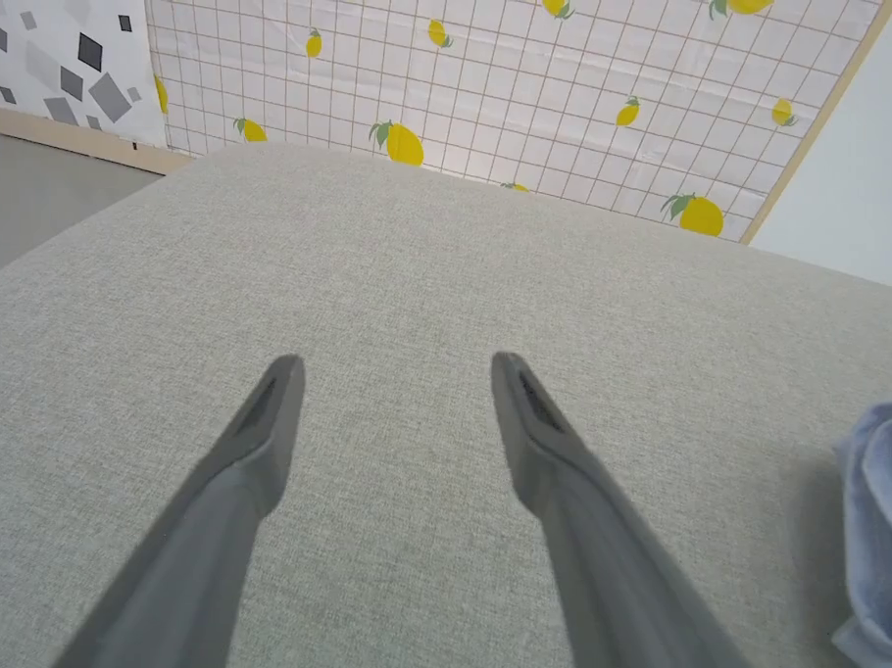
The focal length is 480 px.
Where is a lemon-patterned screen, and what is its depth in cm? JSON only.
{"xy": [537, 88], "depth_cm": 84.5}
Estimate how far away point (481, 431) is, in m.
0.225
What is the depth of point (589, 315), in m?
0.295
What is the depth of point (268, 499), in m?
0.085
